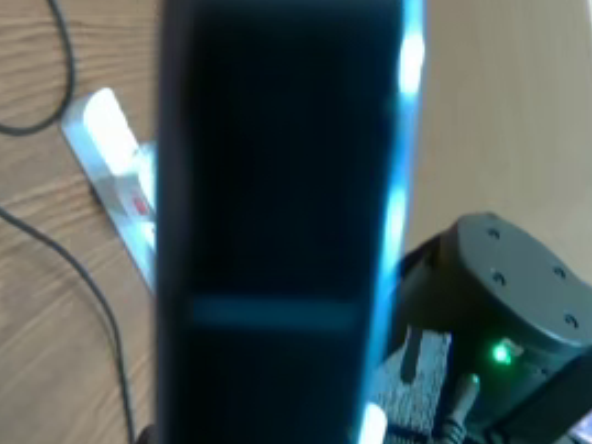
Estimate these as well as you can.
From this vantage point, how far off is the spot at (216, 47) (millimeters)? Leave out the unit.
42
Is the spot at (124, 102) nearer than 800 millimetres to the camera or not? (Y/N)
Y.
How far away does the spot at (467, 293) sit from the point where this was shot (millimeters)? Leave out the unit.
231
